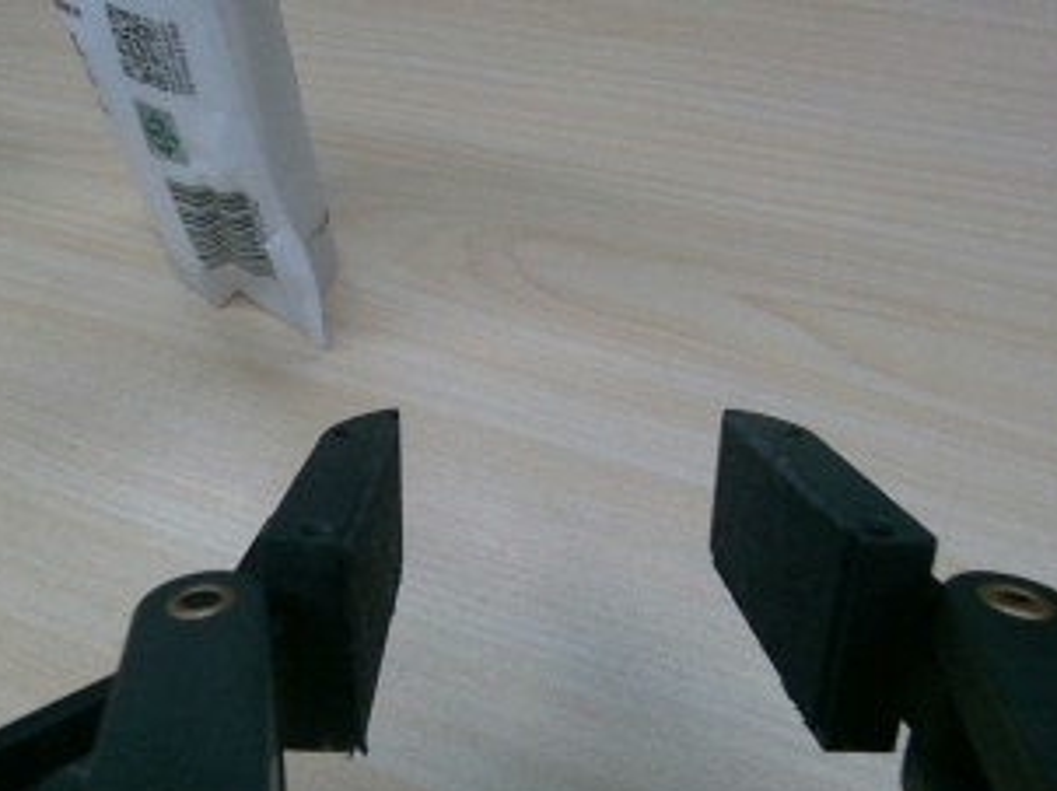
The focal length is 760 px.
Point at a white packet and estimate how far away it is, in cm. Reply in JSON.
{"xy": [190, 71], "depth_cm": 15.0}
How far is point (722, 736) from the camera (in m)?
0.140
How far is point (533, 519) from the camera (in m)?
0.170
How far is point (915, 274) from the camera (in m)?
0.222
